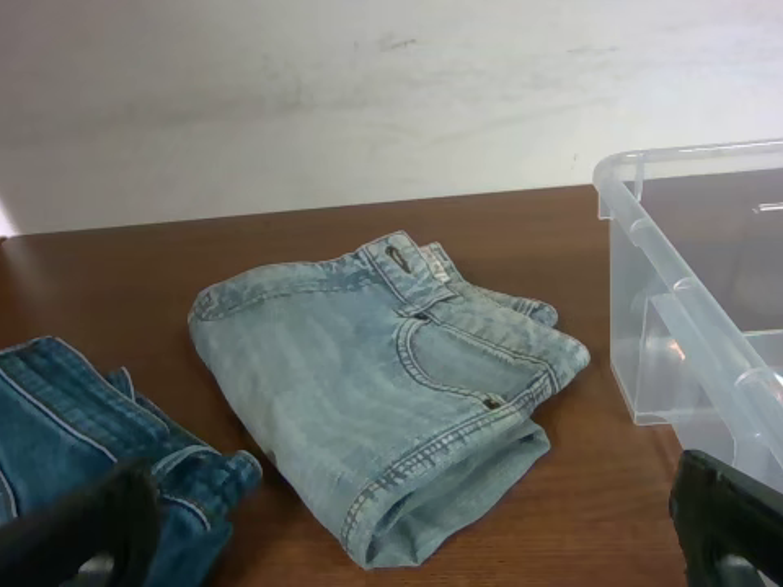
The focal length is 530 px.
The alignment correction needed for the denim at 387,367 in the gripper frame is 20 millimetres left and 115 millimetres down.
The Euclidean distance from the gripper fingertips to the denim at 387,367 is 238 millimetres.
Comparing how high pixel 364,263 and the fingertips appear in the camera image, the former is higher.
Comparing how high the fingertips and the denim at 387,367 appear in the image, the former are lower.
